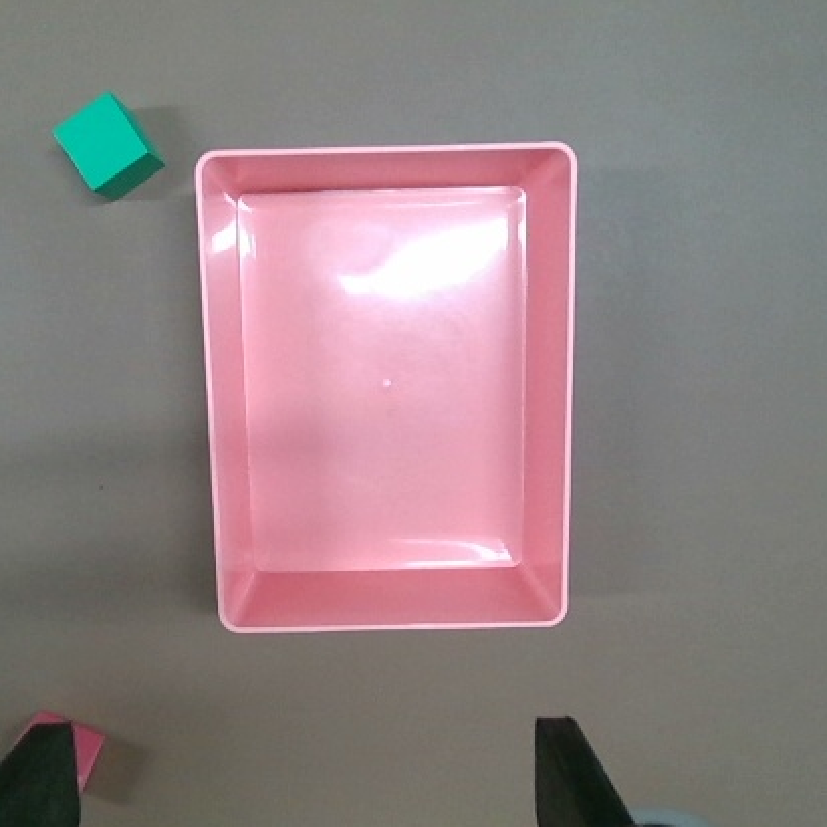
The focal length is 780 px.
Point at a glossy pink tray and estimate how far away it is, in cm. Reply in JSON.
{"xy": [386, 287], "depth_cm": 59.7}
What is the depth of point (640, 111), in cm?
57.2
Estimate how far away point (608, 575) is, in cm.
63.8
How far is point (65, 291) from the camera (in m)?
0.601
